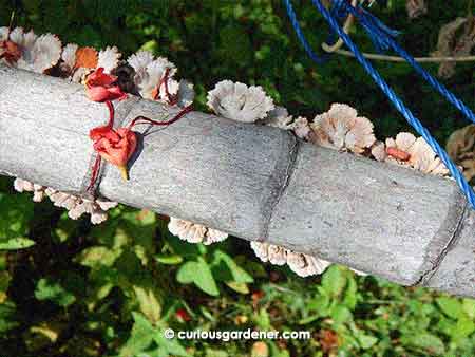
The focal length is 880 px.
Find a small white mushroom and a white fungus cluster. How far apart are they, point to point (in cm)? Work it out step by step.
Small white mushroom: at (289, 259), depth ≈ 40.8 cm
White fungus cluster: at (68, 201), depth ≈ 43.2 cm
Offset across the image ≈ 11.0 cm
Depth offset = 43.2 - 40.8 = 2.4 cm
Total distance = √(offset across the image² + depth offset²) = √(11.0² + 2.4²) = 11.3 cm
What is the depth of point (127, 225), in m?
0.615
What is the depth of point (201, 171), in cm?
36.6
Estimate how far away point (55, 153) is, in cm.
37.5
